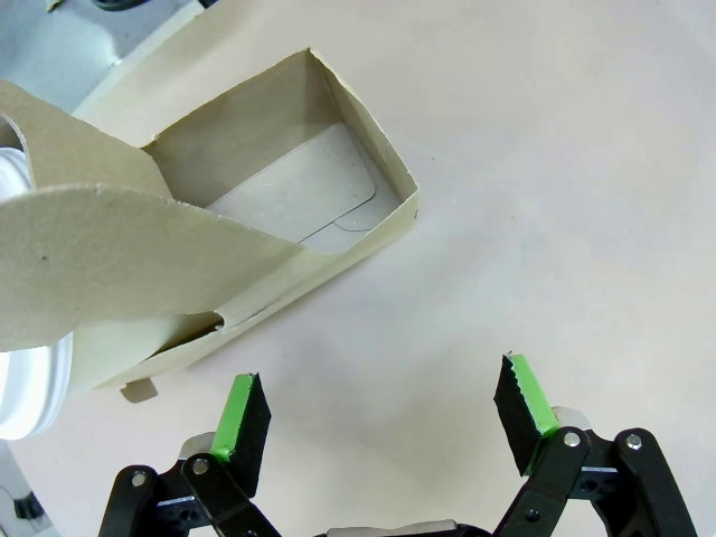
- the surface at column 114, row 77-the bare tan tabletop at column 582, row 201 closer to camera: bare tan tabletop at column 582, row 201
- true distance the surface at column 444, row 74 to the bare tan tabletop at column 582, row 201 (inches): 4.8
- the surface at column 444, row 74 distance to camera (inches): 9.6
